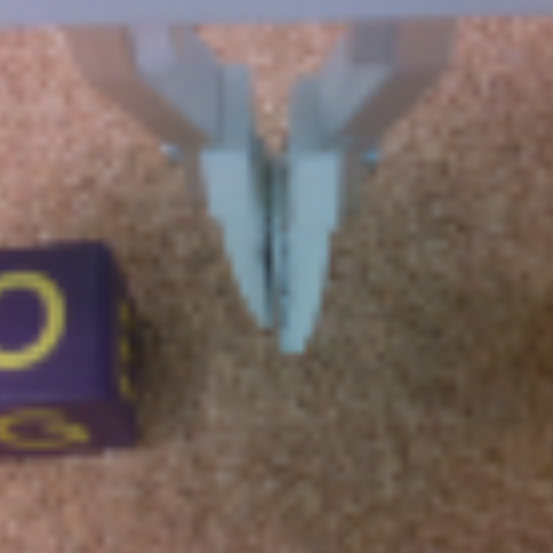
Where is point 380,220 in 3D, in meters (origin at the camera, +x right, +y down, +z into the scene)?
(0.027, -0.014, 0.216)

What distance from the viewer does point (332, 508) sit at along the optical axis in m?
0.182

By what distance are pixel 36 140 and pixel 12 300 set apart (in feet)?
0.268

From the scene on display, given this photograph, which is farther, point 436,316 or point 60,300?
point 436,316

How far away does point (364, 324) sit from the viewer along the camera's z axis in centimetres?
20.2

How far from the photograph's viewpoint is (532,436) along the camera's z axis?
18.6 centimetres

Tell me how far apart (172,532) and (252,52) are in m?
0.135

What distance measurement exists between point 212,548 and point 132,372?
1.66 inches

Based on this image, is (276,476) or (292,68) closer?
(276,476)

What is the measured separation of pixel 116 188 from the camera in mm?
226

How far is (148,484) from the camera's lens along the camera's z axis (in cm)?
18.7

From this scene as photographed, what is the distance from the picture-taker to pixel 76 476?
189mm

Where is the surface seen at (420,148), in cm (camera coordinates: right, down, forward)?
(3.9, -3.4, 22.5)

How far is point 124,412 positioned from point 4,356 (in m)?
0.026

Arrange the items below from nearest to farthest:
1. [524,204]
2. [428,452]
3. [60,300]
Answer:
[60,300] → [428,452] → [524,204]

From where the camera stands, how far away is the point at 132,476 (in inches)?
7.42

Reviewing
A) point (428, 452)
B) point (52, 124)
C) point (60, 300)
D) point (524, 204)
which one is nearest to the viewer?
point (60, 300)

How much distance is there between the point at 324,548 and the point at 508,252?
0.279 feet

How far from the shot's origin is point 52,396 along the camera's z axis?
0.158 meters

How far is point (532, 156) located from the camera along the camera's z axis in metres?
0.221

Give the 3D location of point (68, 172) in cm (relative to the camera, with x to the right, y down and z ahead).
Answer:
(-5.6, -2.8, 22.9)

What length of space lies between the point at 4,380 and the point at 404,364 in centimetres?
8.9

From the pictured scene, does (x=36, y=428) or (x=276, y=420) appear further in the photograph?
(x=276, y=420)
